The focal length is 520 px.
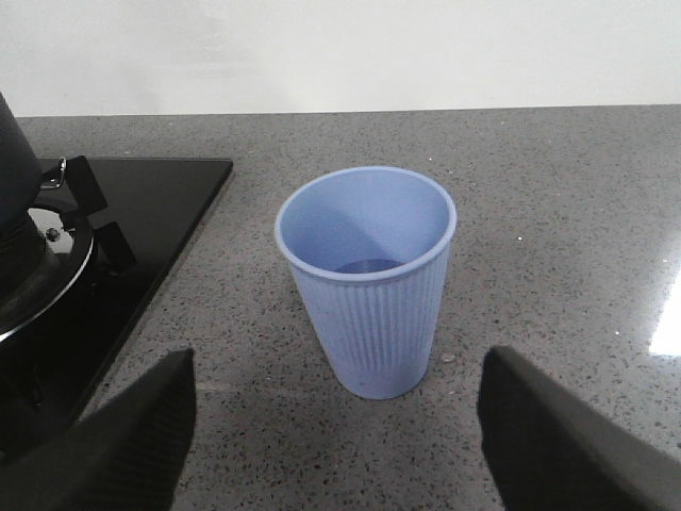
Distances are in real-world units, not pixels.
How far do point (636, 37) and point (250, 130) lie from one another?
1.194 feet

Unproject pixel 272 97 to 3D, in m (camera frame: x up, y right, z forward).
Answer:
(0.156, -0.076, 0.555)

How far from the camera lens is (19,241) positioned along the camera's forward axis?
370 millimetres

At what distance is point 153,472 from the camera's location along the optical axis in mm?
92

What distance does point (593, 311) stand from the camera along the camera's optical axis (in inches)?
12.48

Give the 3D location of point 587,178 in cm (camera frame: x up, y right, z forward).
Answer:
(5.2, 19.3, 41.6)

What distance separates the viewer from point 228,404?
0.296 metres

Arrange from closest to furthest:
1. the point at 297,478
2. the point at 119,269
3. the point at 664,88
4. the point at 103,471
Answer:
the point at 103,471 < the point at 297,478 < the point at 119,269 < the point at 664,88

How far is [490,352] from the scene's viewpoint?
11.3cm

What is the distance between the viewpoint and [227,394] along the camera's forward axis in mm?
301

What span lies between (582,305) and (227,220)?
273 millimetres

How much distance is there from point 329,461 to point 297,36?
39.5 centimetres

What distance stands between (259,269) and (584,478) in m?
0.321

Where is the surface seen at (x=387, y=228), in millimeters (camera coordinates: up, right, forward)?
(9, 23, 281)

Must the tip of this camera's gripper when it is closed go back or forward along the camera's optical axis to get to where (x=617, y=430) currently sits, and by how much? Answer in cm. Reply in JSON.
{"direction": "back", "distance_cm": 3.6}

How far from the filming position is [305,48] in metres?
0.513

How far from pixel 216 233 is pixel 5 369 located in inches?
6.54

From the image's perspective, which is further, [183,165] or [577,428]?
[183,165]

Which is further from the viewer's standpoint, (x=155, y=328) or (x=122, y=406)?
(x=155, y=328)

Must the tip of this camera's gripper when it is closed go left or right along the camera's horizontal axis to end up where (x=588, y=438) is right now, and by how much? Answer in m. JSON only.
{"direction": "right", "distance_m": 0.036}

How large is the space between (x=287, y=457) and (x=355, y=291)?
0.110m

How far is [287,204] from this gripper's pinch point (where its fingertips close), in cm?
14.7

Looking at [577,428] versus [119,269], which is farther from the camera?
[119,269]

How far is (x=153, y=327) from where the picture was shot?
0.348m

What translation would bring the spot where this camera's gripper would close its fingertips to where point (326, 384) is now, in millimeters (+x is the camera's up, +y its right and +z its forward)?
(-48, -11, 181)

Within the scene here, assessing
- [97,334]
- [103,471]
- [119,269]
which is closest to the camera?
[103,471]

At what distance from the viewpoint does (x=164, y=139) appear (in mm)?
546
